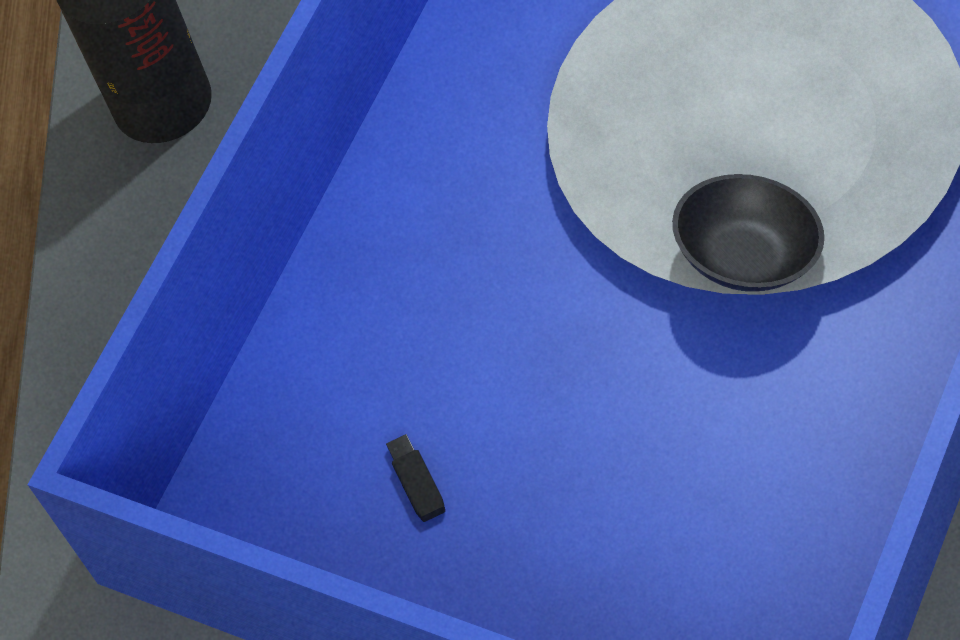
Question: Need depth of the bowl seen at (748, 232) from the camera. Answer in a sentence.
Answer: In camera coordinates, the bowl seen at (748, 232) has a depth of 4.1 feet.

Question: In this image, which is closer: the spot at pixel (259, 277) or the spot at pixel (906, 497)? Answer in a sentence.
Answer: Depth-wise, of the spot at pixel (259, 277) and the spot at pixel (906, 497), the nearer is the spot at pixel (906, 497).

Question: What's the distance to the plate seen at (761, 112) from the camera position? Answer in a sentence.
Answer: Along the camera's viewing axis, the plate seen at (761, 112) is 4.2 feet out.

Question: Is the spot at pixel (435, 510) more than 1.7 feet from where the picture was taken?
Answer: yep

